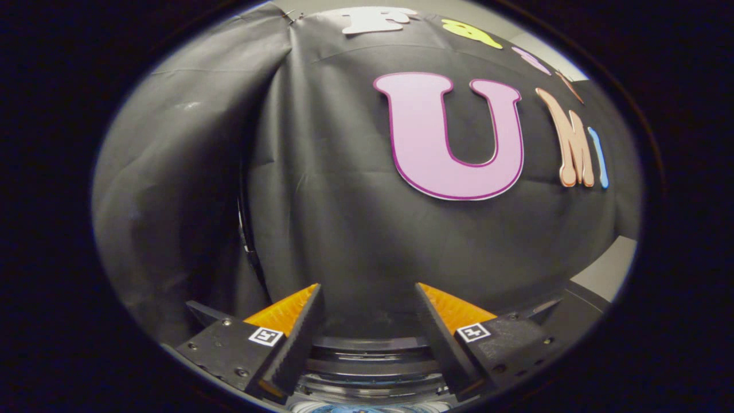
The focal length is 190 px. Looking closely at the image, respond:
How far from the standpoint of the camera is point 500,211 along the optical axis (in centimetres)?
30.7

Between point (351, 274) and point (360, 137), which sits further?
point (351, 274)

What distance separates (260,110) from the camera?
25.4cm

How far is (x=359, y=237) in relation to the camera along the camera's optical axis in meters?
0.345

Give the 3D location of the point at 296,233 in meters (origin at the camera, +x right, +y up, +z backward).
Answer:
(-0.138, -0.040, -0.323)

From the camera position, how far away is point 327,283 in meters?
0.358

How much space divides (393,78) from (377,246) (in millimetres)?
379

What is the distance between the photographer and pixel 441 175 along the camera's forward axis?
30.8 centimetres

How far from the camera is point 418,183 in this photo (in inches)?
12.52

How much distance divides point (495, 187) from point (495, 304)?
324 millimetres

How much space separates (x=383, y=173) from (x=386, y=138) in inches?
2.91

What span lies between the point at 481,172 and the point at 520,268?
274 mm

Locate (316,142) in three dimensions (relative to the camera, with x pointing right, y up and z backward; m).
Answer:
(-0.103, 0.150, -0.311)

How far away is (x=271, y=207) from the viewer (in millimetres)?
301

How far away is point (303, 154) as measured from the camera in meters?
0.308

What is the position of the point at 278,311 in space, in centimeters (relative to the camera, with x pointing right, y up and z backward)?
(-6.1, -7.3, -9.6)

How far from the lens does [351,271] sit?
35.6cm

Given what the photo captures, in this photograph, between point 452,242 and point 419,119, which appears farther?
point 452,242

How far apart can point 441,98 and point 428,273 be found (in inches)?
15.18

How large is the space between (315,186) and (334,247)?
134 mm
